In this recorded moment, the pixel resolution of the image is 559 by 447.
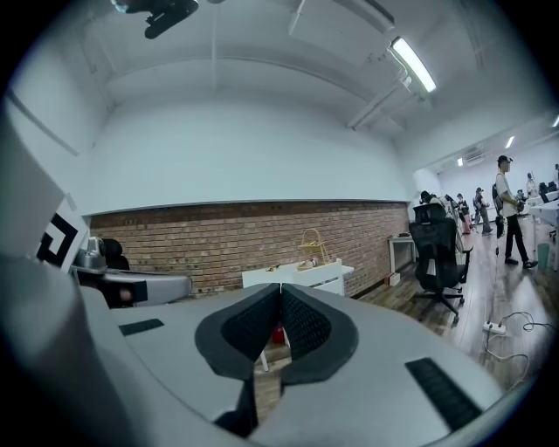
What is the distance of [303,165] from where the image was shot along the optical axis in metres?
1.45

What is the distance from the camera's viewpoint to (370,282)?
1710mm

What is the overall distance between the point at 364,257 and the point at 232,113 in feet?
8.56

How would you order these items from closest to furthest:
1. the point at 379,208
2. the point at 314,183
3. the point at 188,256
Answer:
the point at 188,256, the point at 314,183, the point at 379,208

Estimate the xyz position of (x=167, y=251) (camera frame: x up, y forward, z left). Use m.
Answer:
(-0.298, 1.028, 1.091)

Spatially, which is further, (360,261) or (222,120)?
(360,261)

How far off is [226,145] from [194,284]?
4.670 ft

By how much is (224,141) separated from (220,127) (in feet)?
0.74

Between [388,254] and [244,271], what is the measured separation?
2341mm

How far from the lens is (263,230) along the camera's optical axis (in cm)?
134.1

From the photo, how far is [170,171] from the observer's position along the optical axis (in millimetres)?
1017

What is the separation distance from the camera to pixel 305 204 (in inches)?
60.19

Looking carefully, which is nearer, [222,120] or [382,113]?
[222,120]

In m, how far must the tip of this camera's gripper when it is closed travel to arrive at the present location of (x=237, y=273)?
1.26

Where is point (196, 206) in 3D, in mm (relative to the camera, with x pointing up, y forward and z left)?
(144, 1173, 834)

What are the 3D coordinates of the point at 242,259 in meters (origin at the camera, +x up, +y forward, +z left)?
(-0.379, 1.236, 0.373)

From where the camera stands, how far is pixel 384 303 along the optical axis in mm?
1291

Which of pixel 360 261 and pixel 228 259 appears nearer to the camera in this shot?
pixel 228 259

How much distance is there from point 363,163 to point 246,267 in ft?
7.31

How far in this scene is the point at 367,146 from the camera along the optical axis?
6.384 ft

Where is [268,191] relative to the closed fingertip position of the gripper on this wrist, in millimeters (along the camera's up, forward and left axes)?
(343, 1175, 112)

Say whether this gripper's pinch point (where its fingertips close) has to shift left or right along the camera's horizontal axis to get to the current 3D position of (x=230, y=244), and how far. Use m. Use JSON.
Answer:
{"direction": "left", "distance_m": 0.483}

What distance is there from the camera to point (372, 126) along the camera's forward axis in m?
2.07

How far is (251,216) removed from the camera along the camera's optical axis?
1.32 m

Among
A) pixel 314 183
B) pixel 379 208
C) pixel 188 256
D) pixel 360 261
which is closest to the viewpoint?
pixel 188 256

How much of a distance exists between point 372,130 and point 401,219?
197.6 centimetres

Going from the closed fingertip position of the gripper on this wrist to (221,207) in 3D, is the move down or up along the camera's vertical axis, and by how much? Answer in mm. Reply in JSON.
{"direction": "up", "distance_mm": 189}
